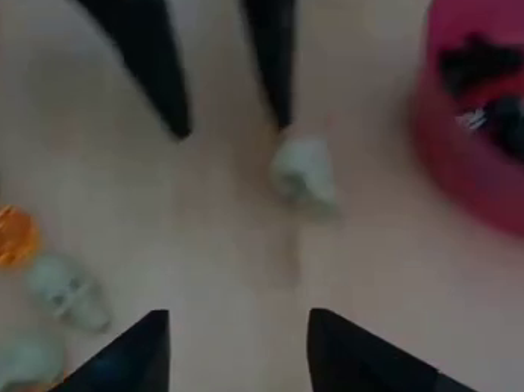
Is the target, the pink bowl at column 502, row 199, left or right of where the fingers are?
right

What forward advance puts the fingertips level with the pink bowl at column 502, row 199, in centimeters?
6.3

